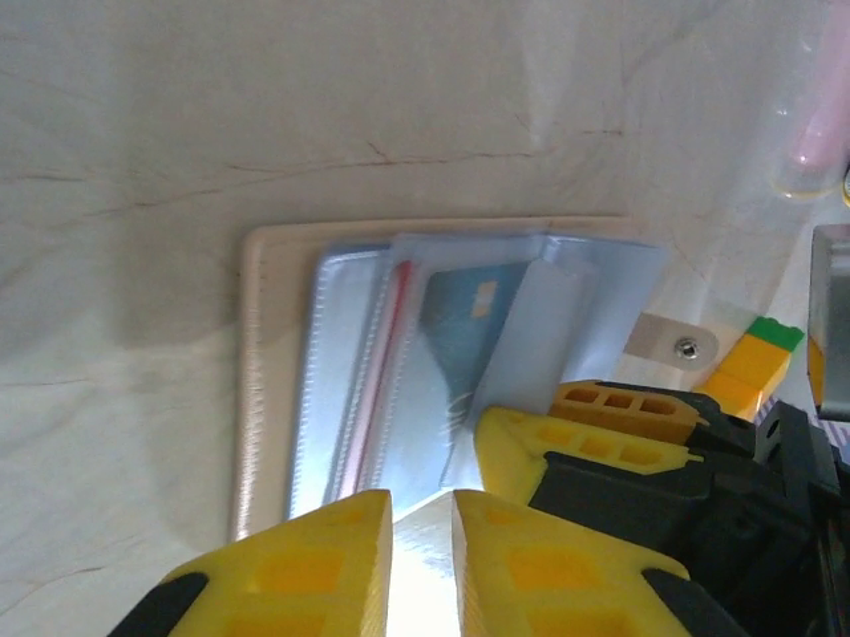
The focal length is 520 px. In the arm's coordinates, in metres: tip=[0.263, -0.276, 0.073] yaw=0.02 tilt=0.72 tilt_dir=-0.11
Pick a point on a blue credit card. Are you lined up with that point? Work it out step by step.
Blue credit card: at (468, 301)
Going straight down, the gripper lands at: (276, 380)
Error right in the picture ≈ 0.059 m
Error up in the picture ≈ 0.003 m
Picture right, in the arm's axes = (cos(yaw), sin(yaw)) = (cos(0.02), sin(0.02)) = (1.000, 0.020)
Picture up, in the arm's axes = (-sin(yaw), cos(yaw)) = (-0.020, 1.000)
Move = error right * picture right + error up * picture up = 0.059 * (1.000, 0.020) + 0.003 * (-0.020, 1.000) = (0.059, 0.004) m
Target = tip + move = (0.263, -0.276) + (0.059, 0.004) = (0.322, -0.272) m
Distance to move = sqrt(0.059^2 + 0.004^2) = 0.059 m
Lined up (within 0.02 m)? 0.059 >= 0.02, so no
